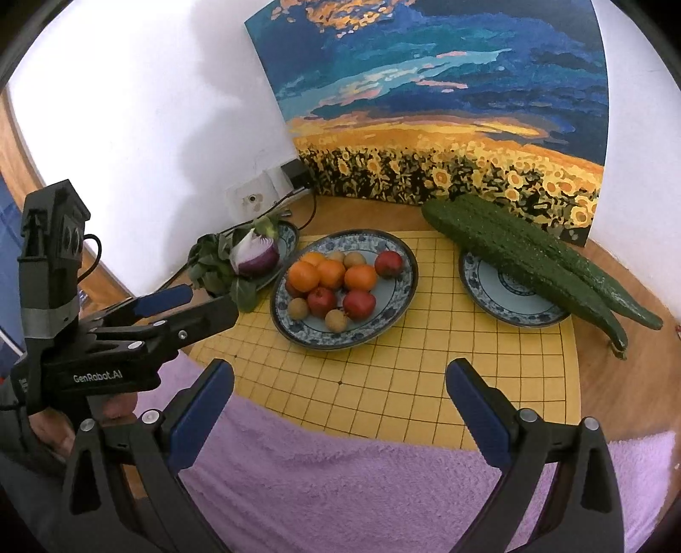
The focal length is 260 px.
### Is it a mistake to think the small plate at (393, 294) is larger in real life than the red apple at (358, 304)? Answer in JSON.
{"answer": "no"}

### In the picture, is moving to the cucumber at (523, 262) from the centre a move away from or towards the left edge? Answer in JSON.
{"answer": "away from"}

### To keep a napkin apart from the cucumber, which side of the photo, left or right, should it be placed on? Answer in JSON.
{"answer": "left"}

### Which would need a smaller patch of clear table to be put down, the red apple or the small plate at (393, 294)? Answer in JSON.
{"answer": "the red apple"}

